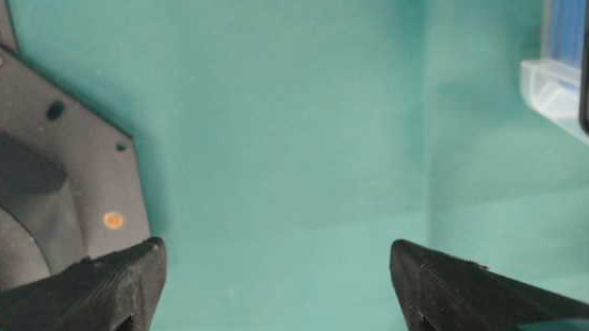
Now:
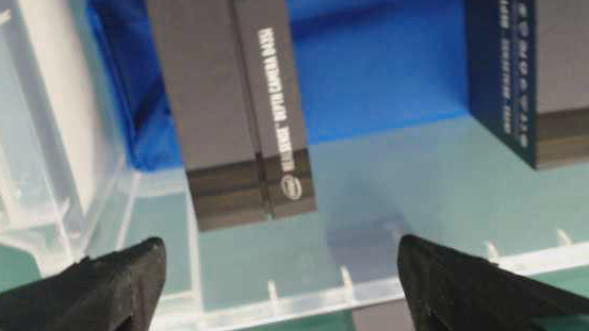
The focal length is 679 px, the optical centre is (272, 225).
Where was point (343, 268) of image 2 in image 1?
out of view
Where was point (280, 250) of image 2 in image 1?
out of view
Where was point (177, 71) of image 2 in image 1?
out of view
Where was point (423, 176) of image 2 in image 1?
out of view
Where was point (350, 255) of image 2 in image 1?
out of view
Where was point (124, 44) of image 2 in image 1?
out of view
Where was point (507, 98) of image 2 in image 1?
out of view
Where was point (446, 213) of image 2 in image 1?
out of view
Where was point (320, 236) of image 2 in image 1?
out of view
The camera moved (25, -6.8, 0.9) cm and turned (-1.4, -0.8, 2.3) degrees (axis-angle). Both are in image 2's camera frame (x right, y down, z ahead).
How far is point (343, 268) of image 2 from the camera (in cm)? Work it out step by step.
Same point in image 1: out of view, so can't triangulate
Depth: about 29.0 cm
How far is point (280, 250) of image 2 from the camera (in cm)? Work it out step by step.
Same point in image 1: out of view, so can't triangulate
Depth: about 31.0 cm
